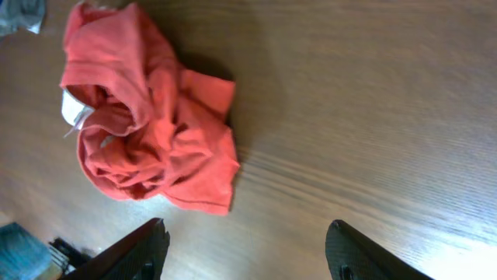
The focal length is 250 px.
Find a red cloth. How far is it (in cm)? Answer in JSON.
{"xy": [159, 103], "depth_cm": 23.0}
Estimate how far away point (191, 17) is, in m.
0.267
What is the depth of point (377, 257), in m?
0.064
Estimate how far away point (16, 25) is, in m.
0.383
